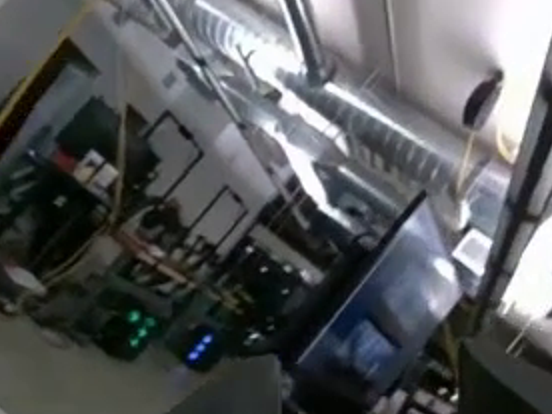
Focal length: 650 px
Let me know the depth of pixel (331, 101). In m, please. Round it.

Approximately 4.3 m

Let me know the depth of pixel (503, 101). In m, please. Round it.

Approximately 3.5 m

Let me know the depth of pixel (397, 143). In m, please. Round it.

Approximately 4.1 m

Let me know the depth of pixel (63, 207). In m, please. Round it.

Approximately 4.5 m

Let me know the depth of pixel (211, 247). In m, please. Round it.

Approximately 5.1 m

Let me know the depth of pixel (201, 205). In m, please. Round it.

Approximately 5.1 m

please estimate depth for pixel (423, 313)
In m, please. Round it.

Approximately 1.6 m

